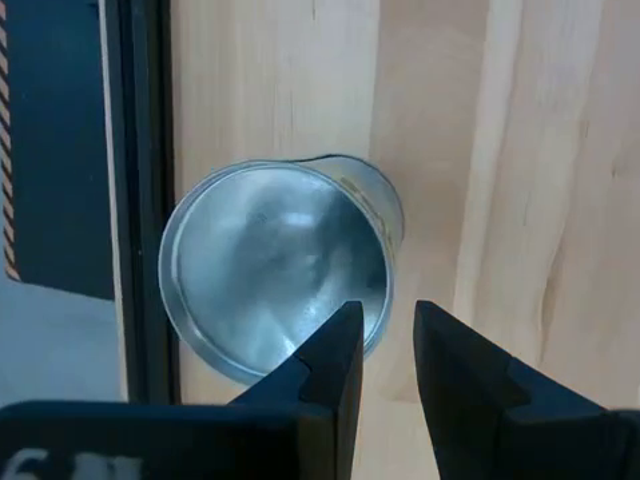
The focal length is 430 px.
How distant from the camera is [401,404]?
22.8cm

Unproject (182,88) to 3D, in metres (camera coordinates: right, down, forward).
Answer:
(-0.067, -0.073, 0.214)

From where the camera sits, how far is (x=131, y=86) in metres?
0.21

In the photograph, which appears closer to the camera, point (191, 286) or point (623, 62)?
point (191, 286)

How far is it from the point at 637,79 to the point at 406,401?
0.611 ft

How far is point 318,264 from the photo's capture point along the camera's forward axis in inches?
5.25

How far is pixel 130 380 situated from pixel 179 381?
26mm

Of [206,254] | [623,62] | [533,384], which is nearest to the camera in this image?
[533,384]

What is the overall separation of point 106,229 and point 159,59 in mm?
98

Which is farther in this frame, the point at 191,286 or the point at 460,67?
the point at 460,67

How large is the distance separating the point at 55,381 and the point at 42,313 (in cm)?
21.9

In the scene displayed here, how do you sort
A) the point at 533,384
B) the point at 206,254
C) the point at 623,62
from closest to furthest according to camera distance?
the point at 533,384 < the point at 206,254 < the point at 623,62

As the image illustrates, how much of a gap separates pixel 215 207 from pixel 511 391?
95 mm

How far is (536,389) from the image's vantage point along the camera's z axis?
6.1 centimetres

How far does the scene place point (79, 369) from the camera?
1325mm

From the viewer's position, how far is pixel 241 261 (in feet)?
0.44

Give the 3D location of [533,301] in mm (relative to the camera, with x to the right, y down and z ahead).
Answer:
(104, 30, 203)

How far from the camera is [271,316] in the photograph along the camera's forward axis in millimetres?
137

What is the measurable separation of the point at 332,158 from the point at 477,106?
7.0cm

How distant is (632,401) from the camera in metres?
0.20

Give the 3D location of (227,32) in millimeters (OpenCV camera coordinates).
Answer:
(-43, -97, 205)

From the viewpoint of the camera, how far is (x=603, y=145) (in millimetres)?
183

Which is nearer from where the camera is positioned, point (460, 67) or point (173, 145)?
point (460, 67)
